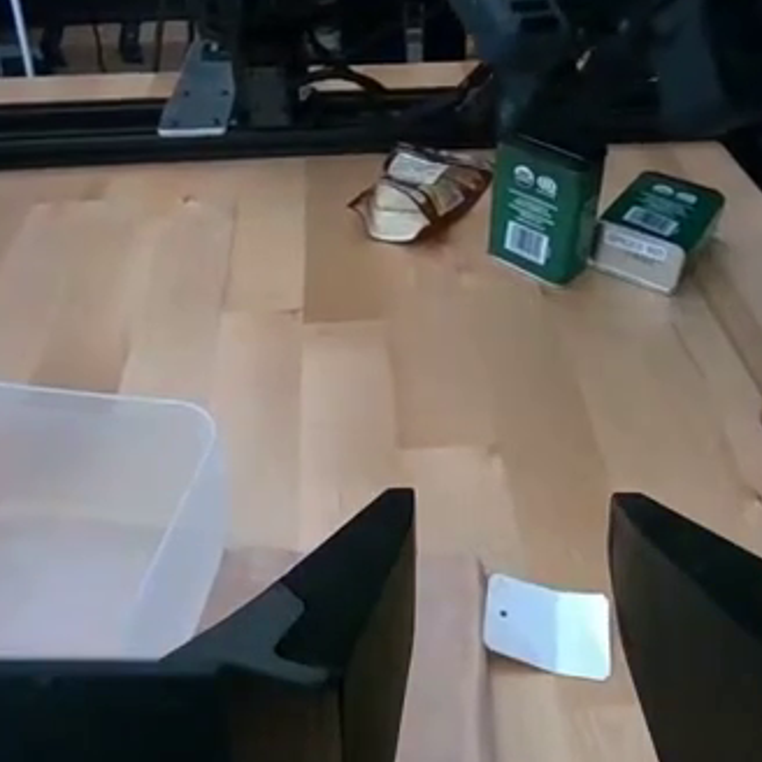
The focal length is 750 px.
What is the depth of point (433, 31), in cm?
84.2
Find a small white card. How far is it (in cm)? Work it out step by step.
Position in the image: (551, 628)
Opposite edges: (539, 669), (555, 589)
Size in pixels = √((555 − 539)² + (669 − 589)²) = 82 px
Physical size ≈ 3.3 cm
Depth = focal length × physical size ÷ size in pixels = 750 × 3.3 ÷ 82 = 30.2 cm
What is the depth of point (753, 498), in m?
0.341
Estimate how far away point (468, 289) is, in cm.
45.2
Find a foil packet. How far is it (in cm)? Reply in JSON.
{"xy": [419, 193], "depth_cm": 47.8}
